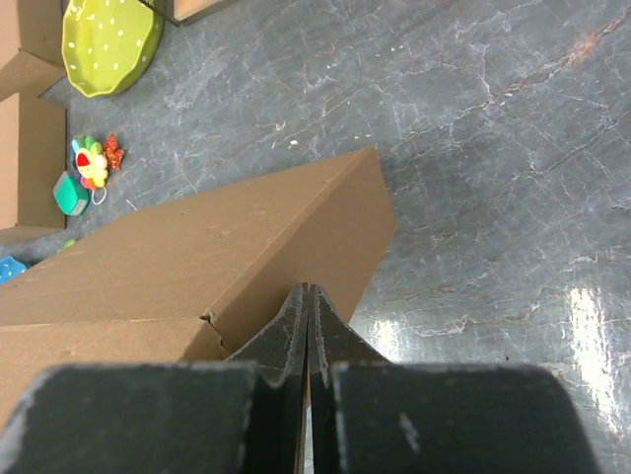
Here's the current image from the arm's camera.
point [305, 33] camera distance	36 centimetres
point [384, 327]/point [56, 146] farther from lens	point [56, 146]
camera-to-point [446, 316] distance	29 centimetres
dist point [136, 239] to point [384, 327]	20 centimetres
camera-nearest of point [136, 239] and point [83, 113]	point [136, 239]
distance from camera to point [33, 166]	52 centimetres
